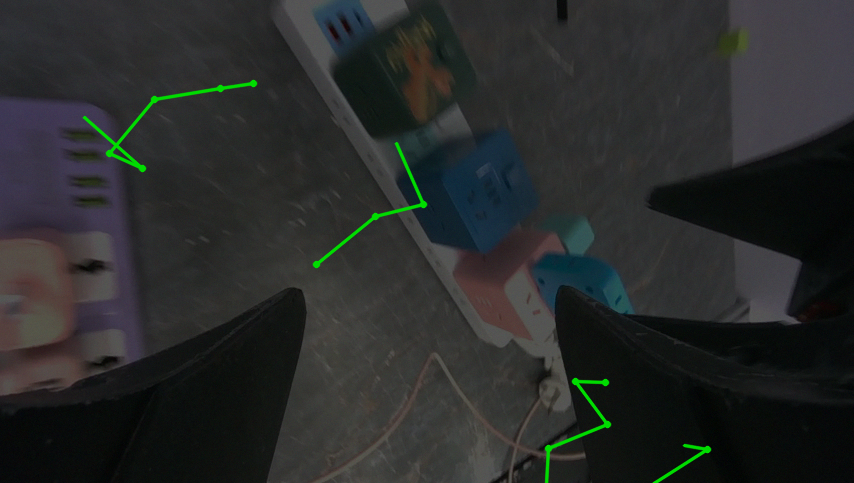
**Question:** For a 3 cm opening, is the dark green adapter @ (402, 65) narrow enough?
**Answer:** nope

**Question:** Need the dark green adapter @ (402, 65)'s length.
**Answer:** Tip to tip, the dark green adapter @ (402, 65) measures about 7.5 cm.

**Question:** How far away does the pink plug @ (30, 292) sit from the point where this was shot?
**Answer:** Looking through the camera, the pink plug @ (30, 292) is about 16.4 cm away.

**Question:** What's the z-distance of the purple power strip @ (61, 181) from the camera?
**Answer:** The range from the camera to the purple power strip @ (61, 181) is 20.1 cm.

